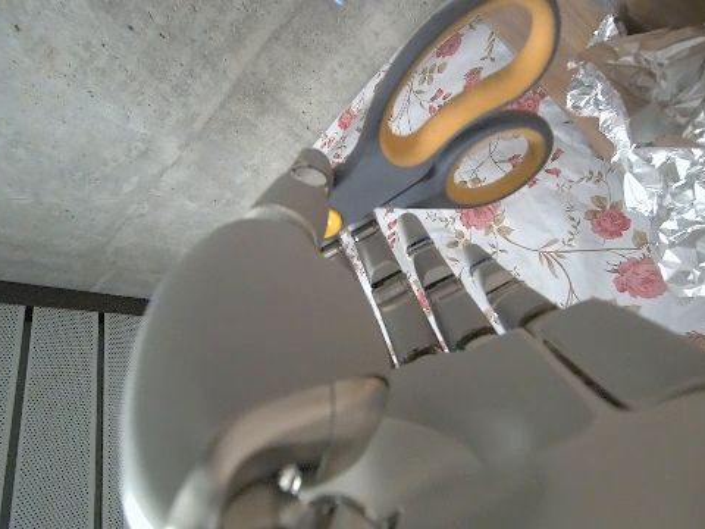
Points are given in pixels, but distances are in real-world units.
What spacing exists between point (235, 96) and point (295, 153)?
25.1 centimetres

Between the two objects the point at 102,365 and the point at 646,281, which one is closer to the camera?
the point at 646,281

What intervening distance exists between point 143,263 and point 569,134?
4.683 ft

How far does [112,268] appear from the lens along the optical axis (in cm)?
129.1

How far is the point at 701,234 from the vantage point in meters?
0.251

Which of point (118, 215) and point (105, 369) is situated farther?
point (105, 369)

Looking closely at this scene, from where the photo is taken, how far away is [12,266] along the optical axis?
3.739 ft

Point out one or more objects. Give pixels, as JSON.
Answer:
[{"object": "scissors", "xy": [470, 106]}]

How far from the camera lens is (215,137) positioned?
101.1 cm

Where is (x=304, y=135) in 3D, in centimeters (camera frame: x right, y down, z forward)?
(-15.2, -38.7, 109.4)

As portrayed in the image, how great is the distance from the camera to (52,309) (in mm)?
1238

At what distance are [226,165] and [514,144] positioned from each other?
2.843 ft

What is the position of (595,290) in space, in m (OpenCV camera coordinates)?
(0.373, 0.036, 0.472)

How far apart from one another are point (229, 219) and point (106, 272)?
0.494 meters

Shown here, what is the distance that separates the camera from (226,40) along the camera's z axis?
824mm

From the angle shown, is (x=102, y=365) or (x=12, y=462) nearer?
(x=12, y=462)

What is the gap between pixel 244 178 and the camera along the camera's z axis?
115.5 centimetres

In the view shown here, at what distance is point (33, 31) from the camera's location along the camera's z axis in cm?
71.4
